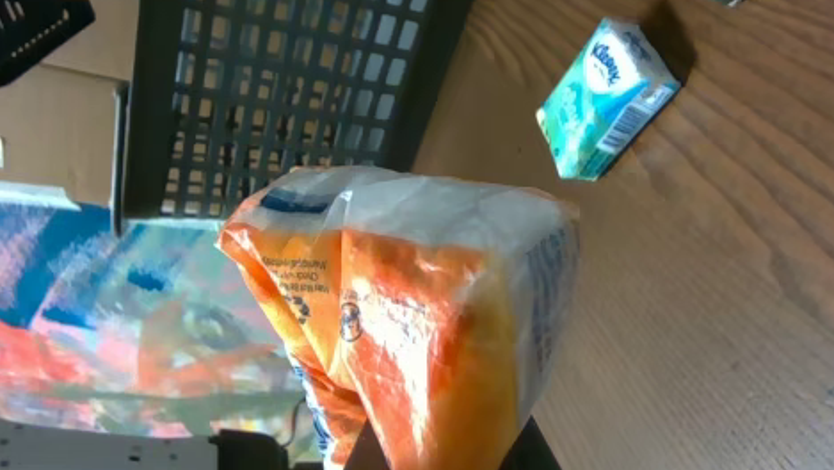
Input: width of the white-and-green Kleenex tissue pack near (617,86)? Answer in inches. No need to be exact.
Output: 2 inches
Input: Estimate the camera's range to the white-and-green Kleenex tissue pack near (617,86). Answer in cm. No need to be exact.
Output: 29 centimeters
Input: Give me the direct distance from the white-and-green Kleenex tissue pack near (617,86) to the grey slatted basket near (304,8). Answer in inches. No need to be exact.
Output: 12 inches
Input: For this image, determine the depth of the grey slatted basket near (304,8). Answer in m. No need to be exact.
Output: 0.48 meters
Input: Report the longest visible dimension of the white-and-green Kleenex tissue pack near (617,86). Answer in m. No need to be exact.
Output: 0.07 meters
